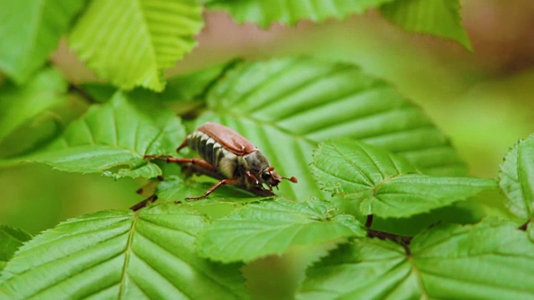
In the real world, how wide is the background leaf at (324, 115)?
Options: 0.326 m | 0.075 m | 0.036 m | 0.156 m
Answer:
0.036 m
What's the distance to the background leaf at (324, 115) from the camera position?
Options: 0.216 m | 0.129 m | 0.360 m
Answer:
0.216 m
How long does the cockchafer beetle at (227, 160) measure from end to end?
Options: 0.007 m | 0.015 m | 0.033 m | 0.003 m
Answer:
0.033 m
